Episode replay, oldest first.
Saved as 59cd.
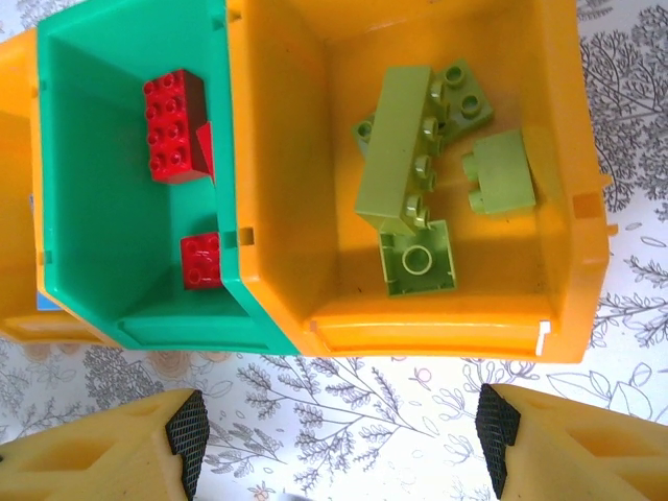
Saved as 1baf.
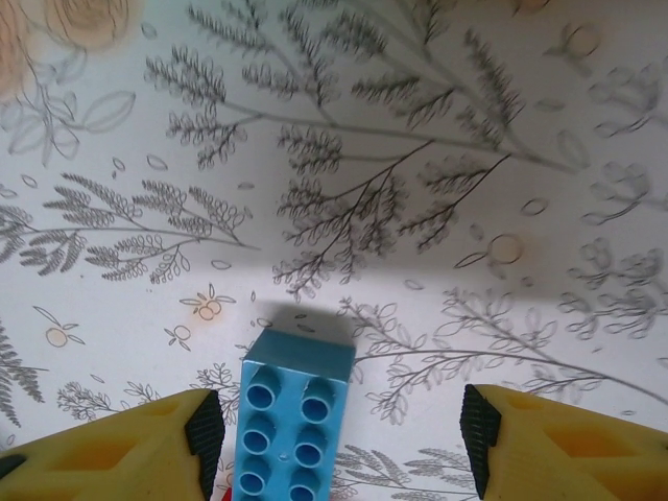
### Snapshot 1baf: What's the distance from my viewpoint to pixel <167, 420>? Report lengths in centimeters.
It's 7.4 centimeters away.

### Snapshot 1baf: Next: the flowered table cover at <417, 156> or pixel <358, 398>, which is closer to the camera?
The flowered table cover at <417, 156> is closest.

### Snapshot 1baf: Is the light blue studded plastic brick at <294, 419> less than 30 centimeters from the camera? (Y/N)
Y

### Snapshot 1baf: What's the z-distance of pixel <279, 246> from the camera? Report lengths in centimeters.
12.6 centimeters from the camera.

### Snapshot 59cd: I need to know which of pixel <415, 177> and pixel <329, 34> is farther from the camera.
Pixel <329, 34> sits farther back.

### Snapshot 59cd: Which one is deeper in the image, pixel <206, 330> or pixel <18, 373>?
Pixel <18, 373> is more distant.

